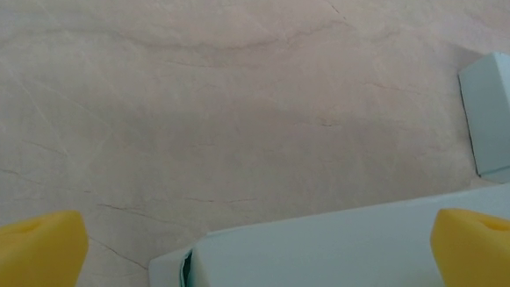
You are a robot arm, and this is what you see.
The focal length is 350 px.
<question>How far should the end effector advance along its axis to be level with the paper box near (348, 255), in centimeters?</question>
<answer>1.6 cm.</answer>
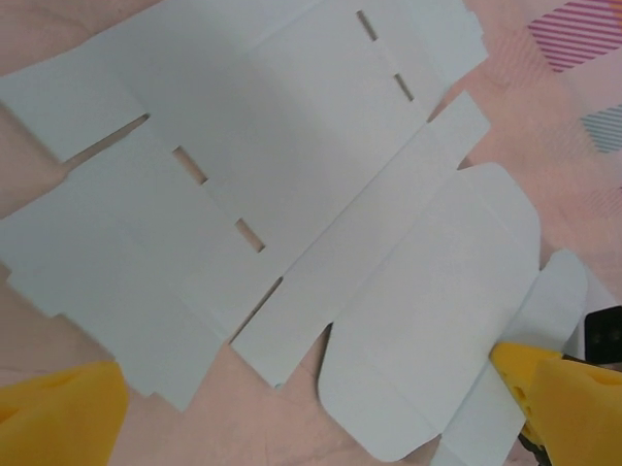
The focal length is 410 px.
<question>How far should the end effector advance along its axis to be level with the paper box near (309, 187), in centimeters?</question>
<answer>15.8 cm.</answer>
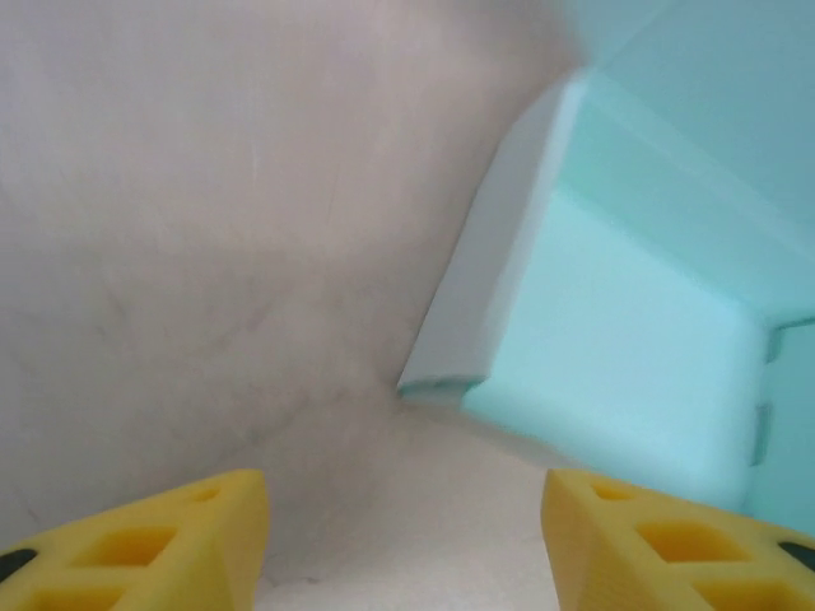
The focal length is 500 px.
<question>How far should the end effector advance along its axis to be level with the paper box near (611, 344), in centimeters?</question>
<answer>9.1 cm.</answer>
